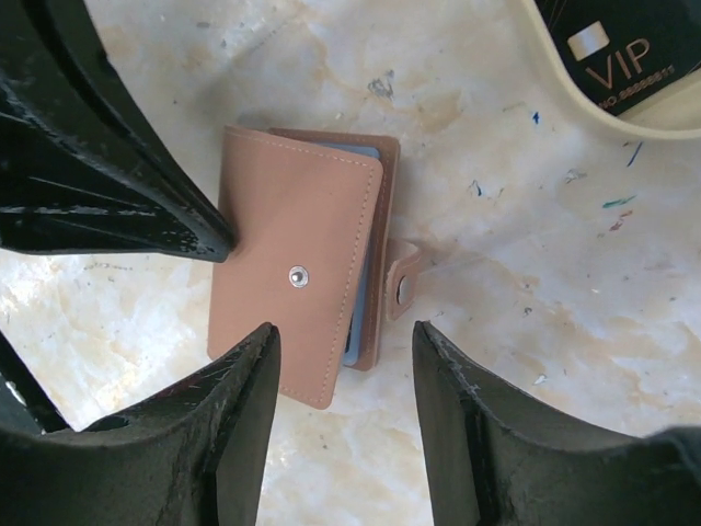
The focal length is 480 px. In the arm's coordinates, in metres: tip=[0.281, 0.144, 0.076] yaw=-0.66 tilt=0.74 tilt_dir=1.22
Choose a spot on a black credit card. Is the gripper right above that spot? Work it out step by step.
Black credit card: at (630, 43)
Going straight down, the gripper lands at: (382, 292)
Error right in the picture: about 0.086 m
Error up in the picture: about 0.093 m
Picture right, in the arm's axes = (cos(yaw), sin(yaw)) = (cos(-0.66), sin(-0.66)) = (0.790, -0.613)
Picture up, in the arm's axes = (-sin(yaw), cos(yaw)) = (0.613, 0.790)
Move = error right * picture right + error up * picture up = 0.086 * (0.790, -0.613) + 0.093 * (0.613, 0.790) = (0.125, 0.021) m
Target = tip + move = (0.281, 0.144) + (0.125, 0.021) = (0.406, 0.165) m
Distance to move = sqrt(0.125^2 + 0.021^2) = 0.127 m
Lined up (within 0.02 m)? 0.127 >= 0.02, so no
